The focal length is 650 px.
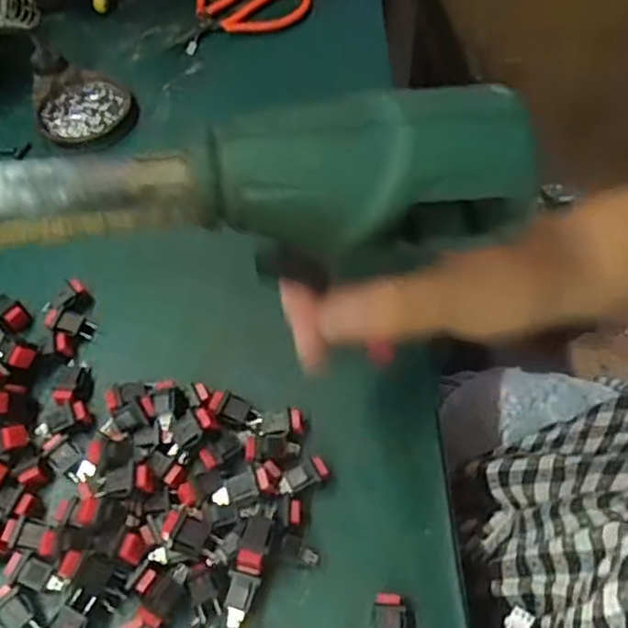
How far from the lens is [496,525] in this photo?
0.327m

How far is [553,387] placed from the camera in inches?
17.30

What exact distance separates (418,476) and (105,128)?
0.979 ft

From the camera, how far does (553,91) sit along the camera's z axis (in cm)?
91.6

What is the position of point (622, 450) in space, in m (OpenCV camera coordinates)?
(0.146, 0.065, 0.307)

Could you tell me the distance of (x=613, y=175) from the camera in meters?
1.013

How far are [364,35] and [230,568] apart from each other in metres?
0.399

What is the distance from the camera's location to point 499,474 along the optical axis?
1.167ft

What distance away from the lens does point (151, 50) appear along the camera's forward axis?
47.3 centimetres

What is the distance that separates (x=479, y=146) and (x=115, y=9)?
425mm

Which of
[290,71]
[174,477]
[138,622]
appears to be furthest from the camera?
[290,71]

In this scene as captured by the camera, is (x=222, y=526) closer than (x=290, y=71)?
Yes

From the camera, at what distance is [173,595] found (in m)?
0.263

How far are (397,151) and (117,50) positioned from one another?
15.14 inches

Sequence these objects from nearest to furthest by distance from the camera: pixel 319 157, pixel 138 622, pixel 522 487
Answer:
pixel 319 157, pixel 138 622, pixel 522 487

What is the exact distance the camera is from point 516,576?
30.2 centimetres

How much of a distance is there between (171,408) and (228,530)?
0.061m

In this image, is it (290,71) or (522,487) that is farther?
(290,71)

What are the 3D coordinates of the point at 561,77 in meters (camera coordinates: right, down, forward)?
(0.343, -0.328, 0.899)

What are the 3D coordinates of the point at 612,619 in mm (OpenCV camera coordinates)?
(97, 99, 211)

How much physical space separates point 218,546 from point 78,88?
0.326m

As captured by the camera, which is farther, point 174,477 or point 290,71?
point 290,71

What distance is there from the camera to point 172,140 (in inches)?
17.32
